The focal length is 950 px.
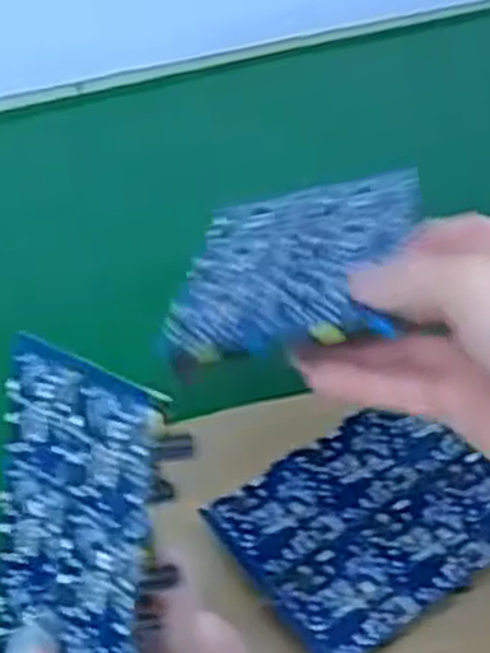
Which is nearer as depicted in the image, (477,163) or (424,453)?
(424,453)

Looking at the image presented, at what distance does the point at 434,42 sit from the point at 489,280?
0.924 metres

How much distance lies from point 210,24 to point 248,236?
925mm

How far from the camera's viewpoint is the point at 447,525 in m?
0.400

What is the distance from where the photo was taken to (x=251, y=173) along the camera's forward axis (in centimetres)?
129.6

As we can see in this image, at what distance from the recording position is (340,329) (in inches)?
13.77

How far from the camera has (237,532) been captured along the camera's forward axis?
1.336 ft

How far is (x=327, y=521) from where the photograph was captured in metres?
0.407

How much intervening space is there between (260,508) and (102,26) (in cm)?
102.8

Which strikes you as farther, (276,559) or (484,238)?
(276,559)

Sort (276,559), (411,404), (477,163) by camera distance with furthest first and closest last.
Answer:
(477,163) → (276,559) → (411,404)

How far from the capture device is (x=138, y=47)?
1313 mm

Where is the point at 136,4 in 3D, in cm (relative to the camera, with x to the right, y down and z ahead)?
(-13.9, -41.3, 129.7)

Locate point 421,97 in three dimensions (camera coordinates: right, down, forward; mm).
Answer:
(214, -273, 1178)

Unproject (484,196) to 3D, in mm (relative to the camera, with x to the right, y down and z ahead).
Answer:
(292, -156, 1176)

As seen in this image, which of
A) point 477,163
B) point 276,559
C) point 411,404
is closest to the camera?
point 411,404

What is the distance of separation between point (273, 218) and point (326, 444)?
106 mm

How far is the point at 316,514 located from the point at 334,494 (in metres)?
0.013

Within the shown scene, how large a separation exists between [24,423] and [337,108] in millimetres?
982

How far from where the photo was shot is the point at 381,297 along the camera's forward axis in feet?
1.116

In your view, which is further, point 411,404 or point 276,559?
point 276,559

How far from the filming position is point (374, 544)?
15.62 inches

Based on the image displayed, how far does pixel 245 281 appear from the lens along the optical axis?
1.273ft
